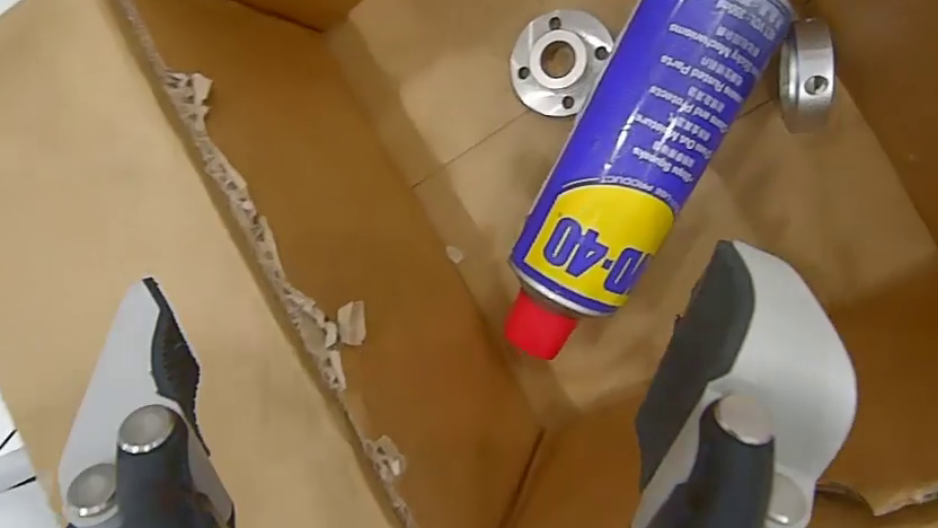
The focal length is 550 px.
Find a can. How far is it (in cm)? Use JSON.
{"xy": [706, 27], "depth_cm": 22.2}
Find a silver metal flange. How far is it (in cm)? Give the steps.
Location: (565, 49)
Opposite edges: (531, 108), (583, 12)
Apparent size = sqrt((583 - 531)^2 + (108 - 12)^2) = 109 px
Actual size: about 5.8 cm
Depth = focal length * actual size / apparent size = 550 * 5.8 / 109 = 29.3 cm
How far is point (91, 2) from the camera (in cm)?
20.3
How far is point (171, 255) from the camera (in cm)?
20.4
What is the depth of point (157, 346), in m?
0.10
